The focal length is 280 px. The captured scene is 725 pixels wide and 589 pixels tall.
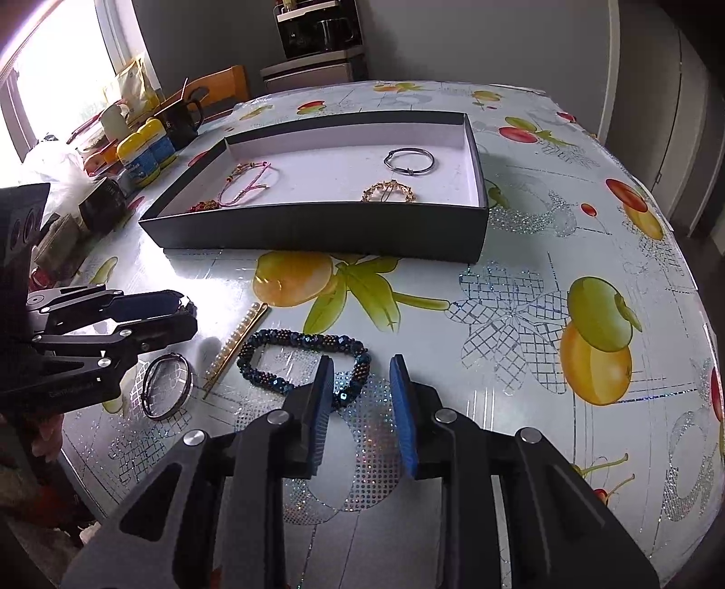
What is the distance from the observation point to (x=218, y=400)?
0.429ft

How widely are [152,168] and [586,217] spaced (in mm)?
644

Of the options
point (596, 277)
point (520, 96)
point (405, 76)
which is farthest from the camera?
point (405, 76)

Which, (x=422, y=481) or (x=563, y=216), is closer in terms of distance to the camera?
(x=422, y=481)

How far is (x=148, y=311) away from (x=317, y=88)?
62.1cm

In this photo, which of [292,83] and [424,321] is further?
[292,83]

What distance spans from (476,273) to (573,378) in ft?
0.270

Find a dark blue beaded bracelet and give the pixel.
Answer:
[299,340]

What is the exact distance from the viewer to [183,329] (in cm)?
14.2

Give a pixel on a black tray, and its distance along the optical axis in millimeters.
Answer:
[317, 227], 162 millimeters

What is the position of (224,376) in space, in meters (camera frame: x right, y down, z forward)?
(-0.075, 0.044, 0.139)

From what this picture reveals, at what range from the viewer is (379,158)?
244 mm

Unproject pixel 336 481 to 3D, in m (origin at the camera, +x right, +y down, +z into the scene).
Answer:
(-0.010, 0.079, 0.101)

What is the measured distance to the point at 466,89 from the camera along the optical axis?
1.346 ft

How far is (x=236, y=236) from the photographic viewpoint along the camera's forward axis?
0.615ft

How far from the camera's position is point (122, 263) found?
9.44 inches

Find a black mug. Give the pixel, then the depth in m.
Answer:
[184, 118], 0.441 m

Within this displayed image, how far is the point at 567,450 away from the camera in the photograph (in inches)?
3.41

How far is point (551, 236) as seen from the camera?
0.160 meters

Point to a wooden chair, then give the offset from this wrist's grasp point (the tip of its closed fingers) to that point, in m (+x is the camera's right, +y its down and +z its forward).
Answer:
(222, 86), offset (-0.413, -0.671, 0.456)

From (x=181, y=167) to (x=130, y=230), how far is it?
6.53 inches
